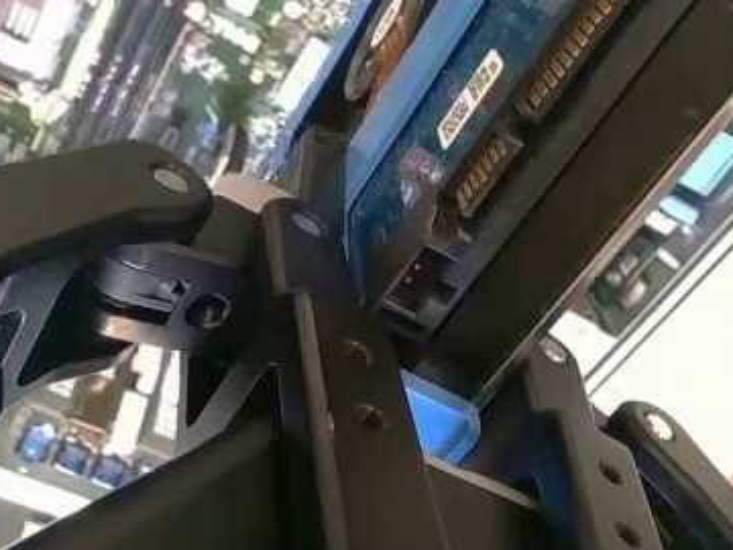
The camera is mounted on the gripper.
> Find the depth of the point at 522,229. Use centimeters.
10.8 cm
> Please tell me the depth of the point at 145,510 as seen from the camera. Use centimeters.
7.1 cm
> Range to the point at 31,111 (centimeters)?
44.5 cm
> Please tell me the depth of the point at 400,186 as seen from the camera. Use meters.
0.121 m
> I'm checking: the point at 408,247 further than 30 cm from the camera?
no
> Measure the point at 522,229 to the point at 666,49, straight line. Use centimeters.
2.9 cm
